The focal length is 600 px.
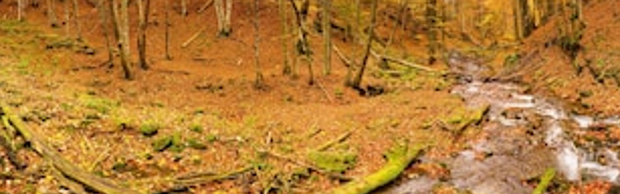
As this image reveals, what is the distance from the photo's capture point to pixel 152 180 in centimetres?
937

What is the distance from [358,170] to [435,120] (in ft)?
11.3

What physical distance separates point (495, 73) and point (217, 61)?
1080cm

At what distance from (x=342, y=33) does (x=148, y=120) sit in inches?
767

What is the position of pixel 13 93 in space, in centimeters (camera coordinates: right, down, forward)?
(-711, -7, 1394)

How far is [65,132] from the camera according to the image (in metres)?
11.2

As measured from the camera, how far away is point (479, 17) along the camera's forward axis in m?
57.9

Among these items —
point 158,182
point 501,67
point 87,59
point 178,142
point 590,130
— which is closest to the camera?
point 158,182

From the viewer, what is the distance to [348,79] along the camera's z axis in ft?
55.8

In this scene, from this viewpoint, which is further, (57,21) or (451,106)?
(57,21)

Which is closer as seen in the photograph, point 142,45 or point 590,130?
point 590,130

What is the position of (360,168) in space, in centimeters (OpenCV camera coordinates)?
(86, 124, 1054)

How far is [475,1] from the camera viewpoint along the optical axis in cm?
5256

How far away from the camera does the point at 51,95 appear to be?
1366 cm

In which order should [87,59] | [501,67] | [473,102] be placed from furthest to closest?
[501,67] > [87,59] > [473,102]

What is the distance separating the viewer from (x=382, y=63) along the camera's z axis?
948 inches

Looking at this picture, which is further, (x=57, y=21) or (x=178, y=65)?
(x=57, y=21)

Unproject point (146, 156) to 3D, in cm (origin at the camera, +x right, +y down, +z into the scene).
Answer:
(-289, 104, 1043)

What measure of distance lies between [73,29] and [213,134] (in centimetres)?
1816

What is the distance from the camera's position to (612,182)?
32.6 ft

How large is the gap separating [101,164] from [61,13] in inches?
899

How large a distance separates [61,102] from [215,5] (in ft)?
49.6

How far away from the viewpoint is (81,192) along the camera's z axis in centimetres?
875
